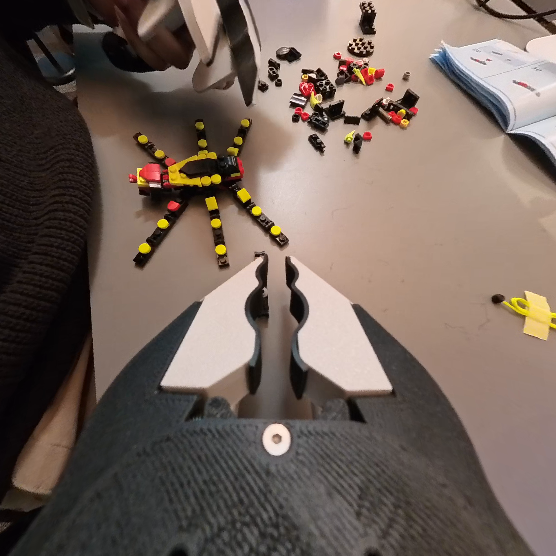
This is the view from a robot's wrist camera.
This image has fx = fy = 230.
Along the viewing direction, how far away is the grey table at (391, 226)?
~19.8 cm
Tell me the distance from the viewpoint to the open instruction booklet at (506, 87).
~24.0 cm
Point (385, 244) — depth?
~19.2 cm
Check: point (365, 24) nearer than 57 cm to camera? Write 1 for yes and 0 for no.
1
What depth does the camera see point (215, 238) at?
~18.5 cm
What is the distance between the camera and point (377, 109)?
~23.7 cm
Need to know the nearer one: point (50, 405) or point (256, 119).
point (50, 405)
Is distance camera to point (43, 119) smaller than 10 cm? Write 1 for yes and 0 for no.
0
